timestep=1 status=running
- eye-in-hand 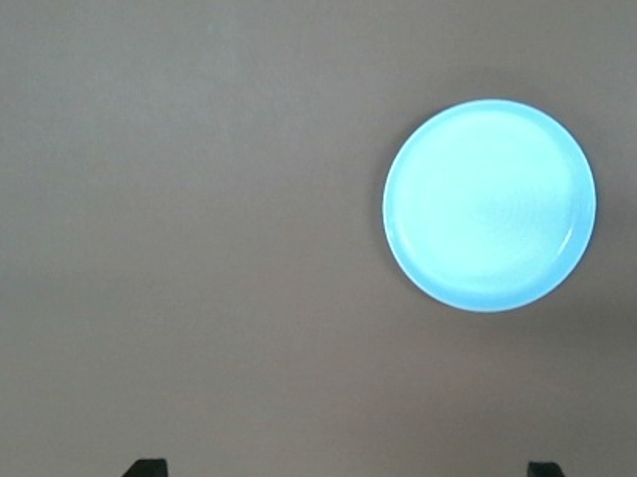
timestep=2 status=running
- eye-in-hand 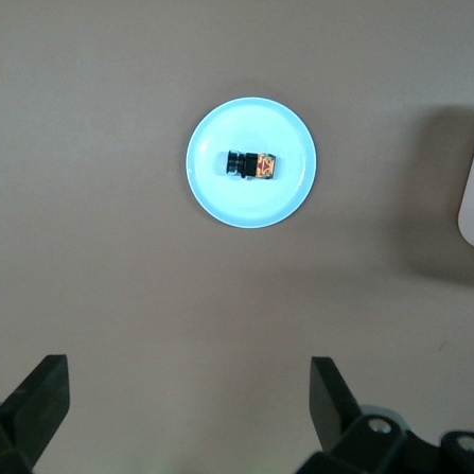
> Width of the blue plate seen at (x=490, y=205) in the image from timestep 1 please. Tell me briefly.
Approximately 18.7 cm.
